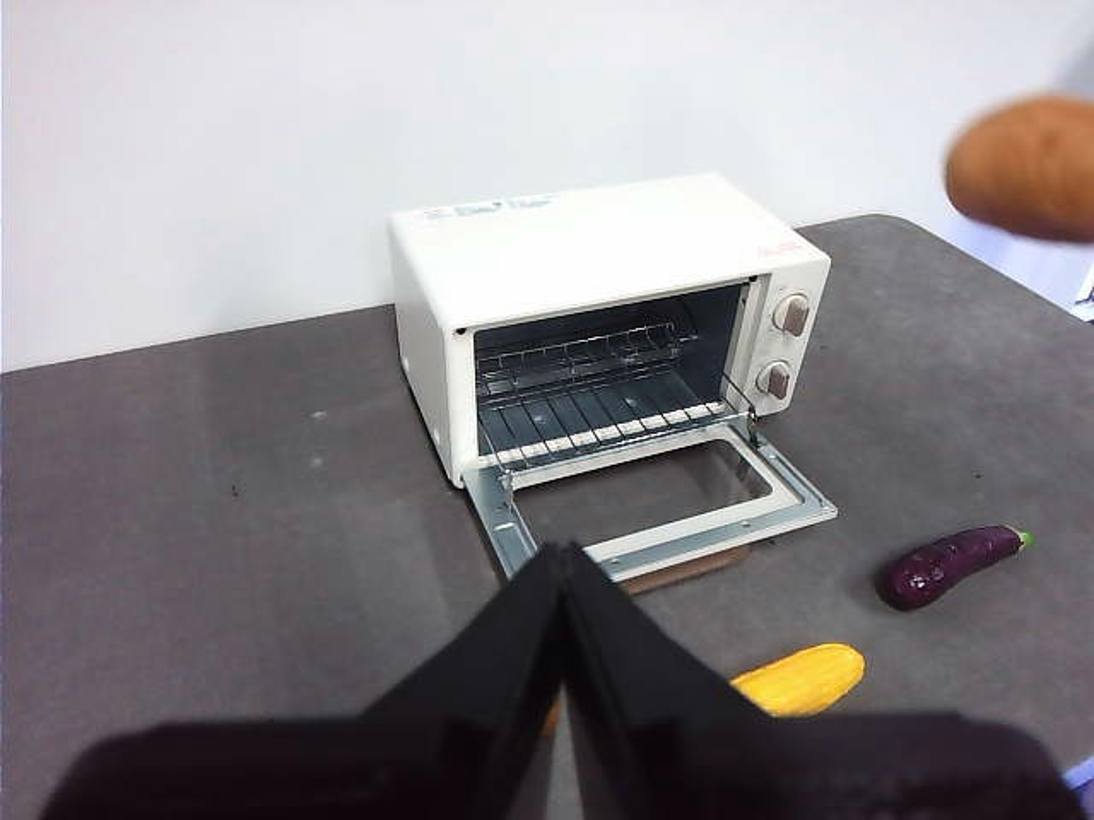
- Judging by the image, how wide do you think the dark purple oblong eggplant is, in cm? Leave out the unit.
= 3.7
